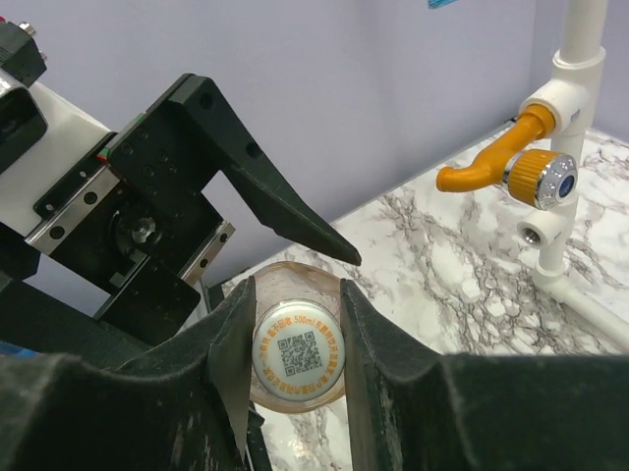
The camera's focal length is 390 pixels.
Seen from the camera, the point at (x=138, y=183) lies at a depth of 0.176 meters.
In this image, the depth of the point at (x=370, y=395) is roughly 0.066 meters.
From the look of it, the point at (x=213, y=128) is 0.183 meters from the camera.
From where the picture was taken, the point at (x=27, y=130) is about 0.143 meters away.
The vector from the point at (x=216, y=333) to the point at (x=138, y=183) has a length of 0.112 meters.
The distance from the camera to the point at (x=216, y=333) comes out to 0.093 meters.
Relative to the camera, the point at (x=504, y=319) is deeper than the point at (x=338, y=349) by 0.387 meters.
